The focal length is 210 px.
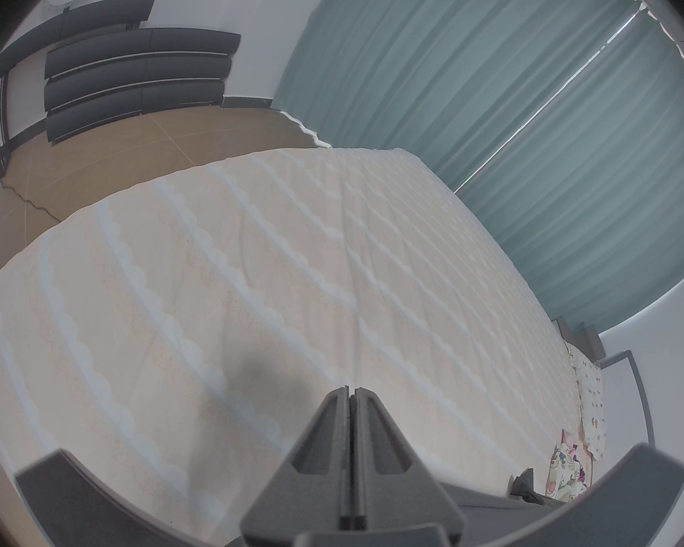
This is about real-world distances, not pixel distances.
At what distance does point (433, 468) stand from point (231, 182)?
435 mm

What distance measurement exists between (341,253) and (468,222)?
0.741 m

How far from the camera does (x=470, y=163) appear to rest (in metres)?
1.085

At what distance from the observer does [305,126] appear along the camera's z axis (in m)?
1.590

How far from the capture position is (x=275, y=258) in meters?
0.233

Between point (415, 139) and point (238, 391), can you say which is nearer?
point (238, 391)

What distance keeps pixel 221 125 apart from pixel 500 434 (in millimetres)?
1877

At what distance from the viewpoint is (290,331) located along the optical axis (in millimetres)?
195

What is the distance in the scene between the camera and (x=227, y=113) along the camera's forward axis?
124.4 centimetres

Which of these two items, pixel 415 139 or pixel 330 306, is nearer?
pixel 330 306

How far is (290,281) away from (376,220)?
0.231 meters

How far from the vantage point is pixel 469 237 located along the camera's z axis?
657 millimetres

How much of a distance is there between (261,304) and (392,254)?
23.3 cm

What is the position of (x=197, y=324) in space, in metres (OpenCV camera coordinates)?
(-0.123, 0.042, 0.155)

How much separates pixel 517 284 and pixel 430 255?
68.5cm

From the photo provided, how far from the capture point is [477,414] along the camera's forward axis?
0.242 metres

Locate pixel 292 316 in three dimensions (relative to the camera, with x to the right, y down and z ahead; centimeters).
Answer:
(-5.0, 4.2, 20.5)

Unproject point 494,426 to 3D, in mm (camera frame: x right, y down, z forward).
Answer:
(254, 253, 244)

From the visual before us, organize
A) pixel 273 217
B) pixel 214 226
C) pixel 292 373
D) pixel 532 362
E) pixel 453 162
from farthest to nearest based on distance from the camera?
pixel 453 162, pixel 532 362, pixel 273 217, pixel 214 226, pixel 292 373

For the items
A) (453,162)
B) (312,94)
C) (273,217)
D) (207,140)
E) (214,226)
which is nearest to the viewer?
(214,226)

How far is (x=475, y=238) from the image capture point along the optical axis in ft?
2.311

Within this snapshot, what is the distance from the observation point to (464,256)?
0.530m

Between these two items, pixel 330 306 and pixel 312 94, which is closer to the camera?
pixel 330 306
